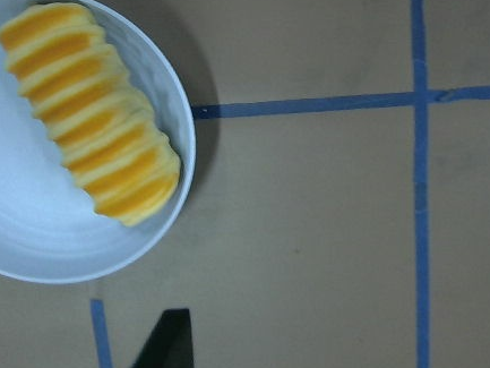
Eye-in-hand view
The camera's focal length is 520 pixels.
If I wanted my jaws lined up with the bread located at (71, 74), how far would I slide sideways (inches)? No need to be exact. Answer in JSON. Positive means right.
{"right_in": -6}
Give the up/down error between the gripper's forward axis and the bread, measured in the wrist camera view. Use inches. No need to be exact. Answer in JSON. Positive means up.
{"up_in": 3}
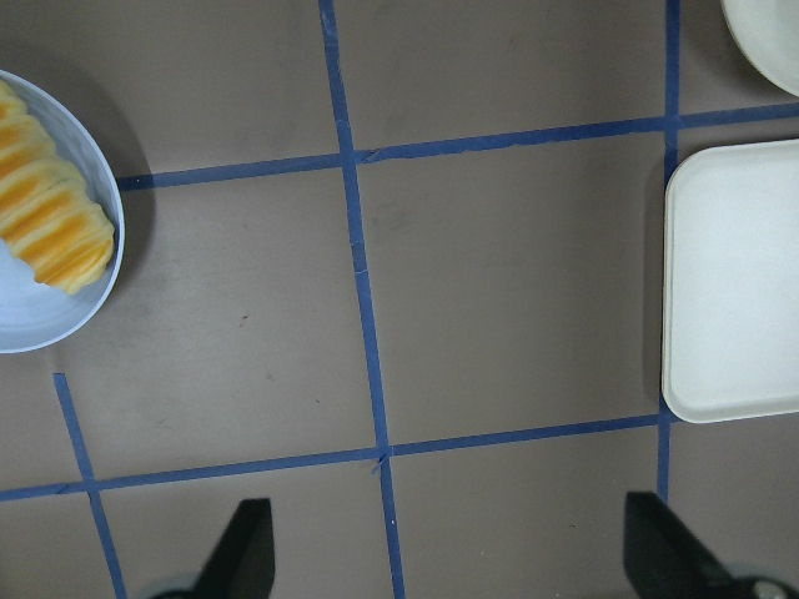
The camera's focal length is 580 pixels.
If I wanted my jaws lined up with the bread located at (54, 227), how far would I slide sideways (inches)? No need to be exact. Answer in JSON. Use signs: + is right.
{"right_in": -10}
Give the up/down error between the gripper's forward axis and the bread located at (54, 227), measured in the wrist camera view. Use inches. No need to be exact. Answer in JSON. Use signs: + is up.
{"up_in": 3}
